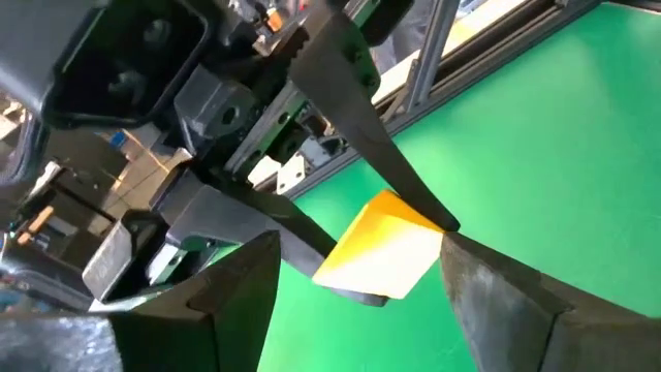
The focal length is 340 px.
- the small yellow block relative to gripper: Right: 0.3 inches; down: 0.1 inches; back: 0.0 inches.
